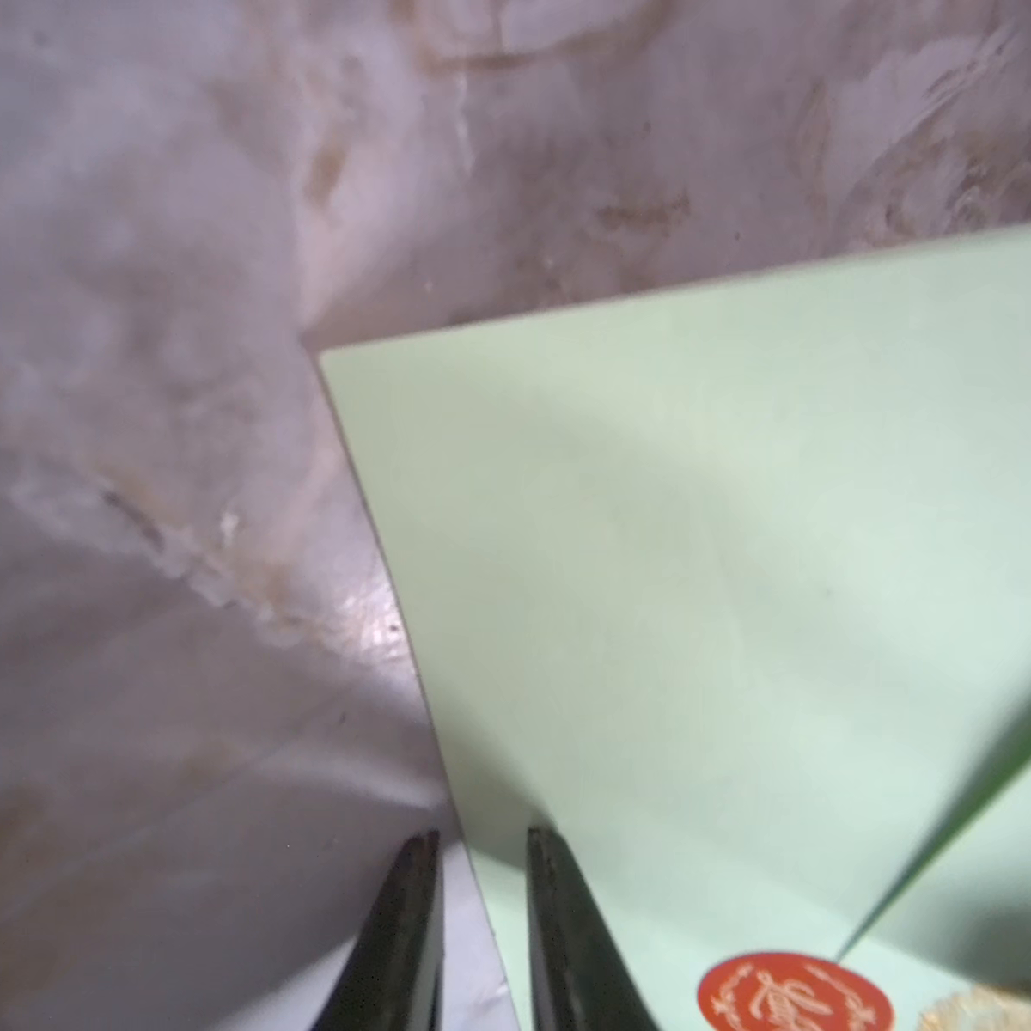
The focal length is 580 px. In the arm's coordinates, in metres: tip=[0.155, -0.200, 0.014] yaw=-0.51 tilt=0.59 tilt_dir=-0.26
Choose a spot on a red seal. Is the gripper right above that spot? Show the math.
Red seal: pixel (768, 990)
Spot straight below the gripper: (480, 849)
Gap right in the picture ≈ 0.048 m
Gap up in the picture ≈ -0.036 m
Picture right, in the arm's axes = (cos(yaw), sin(yaw)) = (cos(-0.51), sin(-0.51)) = (0.873, -0.488)
Picture up, in the arm's axes = (-sin(yaw), cos(yaw)) = (0.488, 0.873)
Move = gap right × picture right + gap up × picture up = 0.048 × (0.873, -0.488) + (-0.036) × (0.488, 0.873) = (0.024, -0.055) m
Goal = tip + move = (0.155, -0.200) + (0.024, -0.055) = (0.179, -0.255) m
Distance to move = √(0.024² + (-0.055)²) = 0.060 m
Lined up (within 0.02 m)? 0.060 ≥ 0.02, so no
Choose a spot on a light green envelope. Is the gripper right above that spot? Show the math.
Light green envelope: pixel (785, 527)
Spot straight below the gripper: (480, 849)
Gap right in the picture ≈ 0.027 m
Gap up in the picture ≈ 0.056 m
Picture right, in the arm's axes = (cos(yaw), sin(yaw)) = (cos(-0.51), sin(-0.51)) = (0.873, -0.488)
Picture up, in the arm's axes = (-sin(yaw), cos(yaw)) = (0.488, 0.873)
Move = gap right × picture right + gap up × picture up = 0.027 × (0.873, -0.488) + 0.056 × (0.488, 0.873) = (0.051, 0.036) m
Goal = tip + move = (0.155, -0.200) + (0.051, 0.036) = (0.206, -0.164) m
Distance to move = √(0.051² + 0.036²) = 0.062 m
Lined up (within 0.02 m)? 0.062 ≥ 0.02, so no
